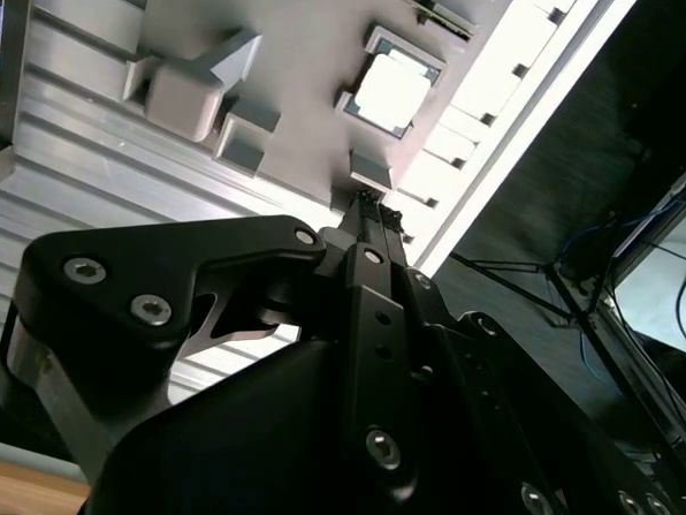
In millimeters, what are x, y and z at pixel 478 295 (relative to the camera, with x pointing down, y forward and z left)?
(125, 1515, -446)

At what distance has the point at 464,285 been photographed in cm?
149.1

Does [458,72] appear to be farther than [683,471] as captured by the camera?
No

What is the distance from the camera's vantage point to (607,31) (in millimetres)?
315

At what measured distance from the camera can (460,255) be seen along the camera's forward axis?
4.650 feet

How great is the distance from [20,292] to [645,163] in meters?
1.45

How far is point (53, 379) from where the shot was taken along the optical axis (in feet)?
0.24

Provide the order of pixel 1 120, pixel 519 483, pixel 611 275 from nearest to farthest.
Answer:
pixel 519 483 → pixel 1 120 → pixel 611 275

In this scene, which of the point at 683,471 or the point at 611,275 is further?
the point at 611,275

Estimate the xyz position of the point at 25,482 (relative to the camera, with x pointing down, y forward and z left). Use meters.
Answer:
(0.408, 0.813, 0.576)

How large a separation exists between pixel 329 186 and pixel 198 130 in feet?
0.57

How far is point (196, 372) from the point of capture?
501mm

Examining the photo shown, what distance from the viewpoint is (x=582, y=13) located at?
12.19 inches

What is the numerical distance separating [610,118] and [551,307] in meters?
0.52

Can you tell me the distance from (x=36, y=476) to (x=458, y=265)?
3.878 feet

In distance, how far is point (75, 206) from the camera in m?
0.39

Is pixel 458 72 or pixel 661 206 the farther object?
pixel 661 206

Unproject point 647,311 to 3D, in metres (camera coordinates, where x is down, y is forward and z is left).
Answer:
(0.160, 1.353, -0.902)

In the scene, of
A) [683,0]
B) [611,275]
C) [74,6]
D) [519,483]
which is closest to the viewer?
[519,483]

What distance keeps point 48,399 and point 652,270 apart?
4.918ft

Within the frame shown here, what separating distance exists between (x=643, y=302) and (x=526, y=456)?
1.52 metres

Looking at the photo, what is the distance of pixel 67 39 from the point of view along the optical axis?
1.048ft

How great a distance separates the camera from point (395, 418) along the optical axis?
7.1 centimetres
